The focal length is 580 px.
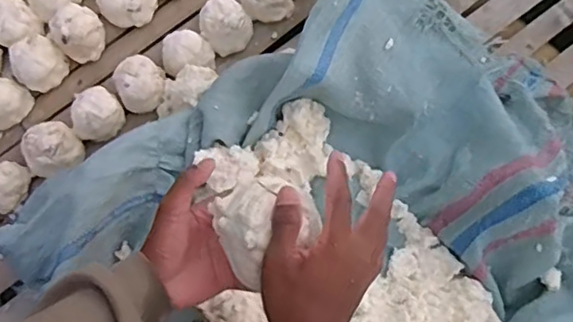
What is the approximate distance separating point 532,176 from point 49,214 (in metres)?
0.53

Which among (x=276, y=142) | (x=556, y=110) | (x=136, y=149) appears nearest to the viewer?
(x=136, y=149)

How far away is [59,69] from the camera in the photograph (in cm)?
73.0

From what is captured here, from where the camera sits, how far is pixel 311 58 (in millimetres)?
674

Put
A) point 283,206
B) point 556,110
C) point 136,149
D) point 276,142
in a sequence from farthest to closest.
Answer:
1. point 556,110
2. point 276,142
3. point 136,149
4. point 283,206

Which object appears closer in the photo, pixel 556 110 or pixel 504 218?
pixel 504 218

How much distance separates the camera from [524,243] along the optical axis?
2.280 feet

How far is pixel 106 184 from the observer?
1.999 feet

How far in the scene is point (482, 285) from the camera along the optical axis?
73.1 cm

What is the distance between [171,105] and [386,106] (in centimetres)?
27.3

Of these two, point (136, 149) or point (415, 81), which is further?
point (415, 81)

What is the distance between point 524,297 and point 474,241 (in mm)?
105

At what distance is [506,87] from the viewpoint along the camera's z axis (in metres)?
0.79

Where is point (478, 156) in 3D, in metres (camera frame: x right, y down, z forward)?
(0.228, -0.007, 0.729)

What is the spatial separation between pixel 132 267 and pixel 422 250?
395 mm

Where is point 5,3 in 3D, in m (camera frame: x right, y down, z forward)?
(-0.367, -0.206, 0.719)

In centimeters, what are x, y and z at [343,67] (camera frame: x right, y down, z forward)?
(6.7, -11.4, 71.3)

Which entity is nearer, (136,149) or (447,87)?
(136,149)

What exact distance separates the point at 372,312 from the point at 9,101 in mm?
520

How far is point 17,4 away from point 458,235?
634 millimetres

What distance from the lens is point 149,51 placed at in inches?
30.96

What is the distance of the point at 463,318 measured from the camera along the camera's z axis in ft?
2.34

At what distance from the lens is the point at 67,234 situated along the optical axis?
584 millimetres
